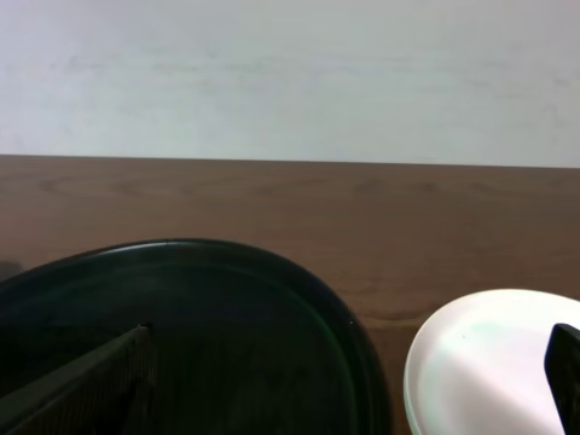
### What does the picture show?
A large dark container with a curved rim and a white dish sit on a brown wooden surface in front of a pale wall, with dark gripper fingers at the edges.

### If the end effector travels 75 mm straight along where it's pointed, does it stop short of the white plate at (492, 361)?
Yes.

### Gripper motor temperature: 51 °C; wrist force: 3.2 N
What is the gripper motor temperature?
51 °C

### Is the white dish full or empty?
The visible part looks empty.

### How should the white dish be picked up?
Grip the rim gently and keep it level.

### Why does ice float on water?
Ice is less dense than liquid water because its molecules spread out when it freezes.

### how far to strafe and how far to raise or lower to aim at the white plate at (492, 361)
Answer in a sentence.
To center the white plate at (492, 361) on the tool axis, the gripper moves 108 mm to the right and 147 mm down.

